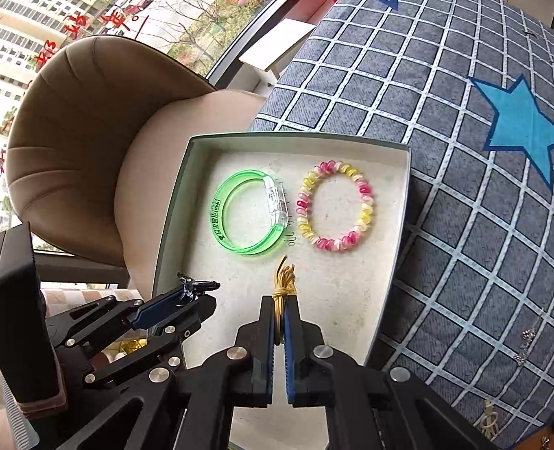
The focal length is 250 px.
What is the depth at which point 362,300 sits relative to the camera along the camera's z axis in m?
0.179

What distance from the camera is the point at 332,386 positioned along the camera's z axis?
6.2 cm

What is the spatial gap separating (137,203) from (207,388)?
0.567 m

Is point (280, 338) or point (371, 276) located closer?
point (280, 338)

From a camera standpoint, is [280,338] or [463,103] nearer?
[280,338]

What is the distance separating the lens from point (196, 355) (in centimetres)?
23.4

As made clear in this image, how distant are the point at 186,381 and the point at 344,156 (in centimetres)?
19.0

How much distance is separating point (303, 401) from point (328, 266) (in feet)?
0.446

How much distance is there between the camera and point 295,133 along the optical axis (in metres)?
0.193

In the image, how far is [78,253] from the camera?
1.477 ft

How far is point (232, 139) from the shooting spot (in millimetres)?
227

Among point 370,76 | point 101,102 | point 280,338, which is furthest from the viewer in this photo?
point 101,102

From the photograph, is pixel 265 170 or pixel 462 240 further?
pixel 265 170

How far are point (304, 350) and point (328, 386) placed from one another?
18mm

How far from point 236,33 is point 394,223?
1165 millimetres

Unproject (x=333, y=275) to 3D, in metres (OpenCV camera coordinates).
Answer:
(0.045, 0.040, 0.191)

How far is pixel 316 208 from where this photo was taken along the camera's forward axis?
20.6cm

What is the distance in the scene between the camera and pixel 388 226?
181mm

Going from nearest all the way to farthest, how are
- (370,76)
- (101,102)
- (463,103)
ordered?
(463,103) → (370,76) → (101,102)

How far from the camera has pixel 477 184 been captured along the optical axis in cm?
15.5

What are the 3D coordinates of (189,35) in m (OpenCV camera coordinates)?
(-0.459, -1.016, 0.984)

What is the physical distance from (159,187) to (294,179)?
0.386 m

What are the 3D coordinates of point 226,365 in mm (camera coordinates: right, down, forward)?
(-16, 44, 69)
